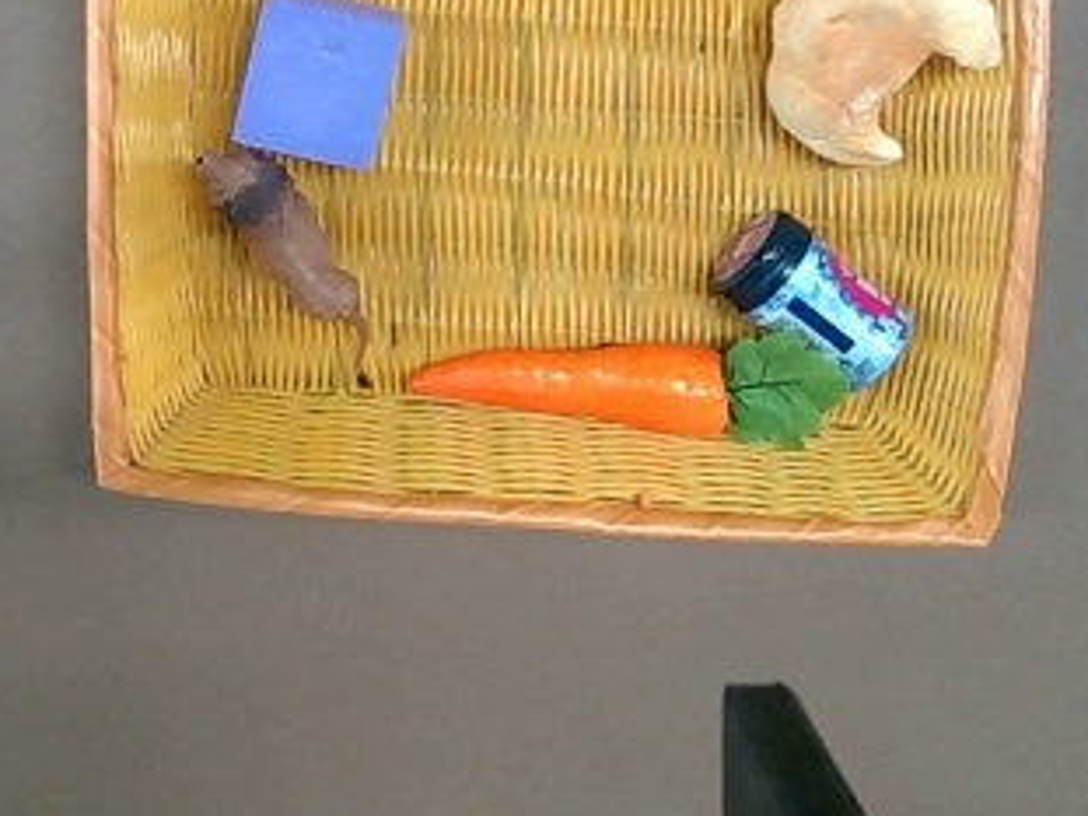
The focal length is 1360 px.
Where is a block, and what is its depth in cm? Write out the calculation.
Pixel: (323, 54)
Opposite edges: (248, 61), (388, 93)
Span in pixels = √((388 − 248)² + (93 − 61)²) = 144 px
Real span ≈ 5.8 cm
Distance from the camera = focal length × real span / span in pixels = 1360 × 5.8 / 144 = 54.8 cm
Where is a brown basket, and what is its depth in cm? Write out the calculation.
Pixel: (578, 141)
Opposite edges: (89, 153), (1038, 214)
Span in pixels = √((1038 − 89)² + (214 − 153)²) = 951 px
Real span ≈ 39.7 cm
Distance from the camera = focal length × real span / span in pixels = 1360 × 39.7 / 951 = 56.8 cm
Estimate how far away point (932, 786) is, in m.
0.661
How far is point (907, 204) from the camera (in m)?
0.604
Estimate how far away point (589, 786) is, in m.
0.661
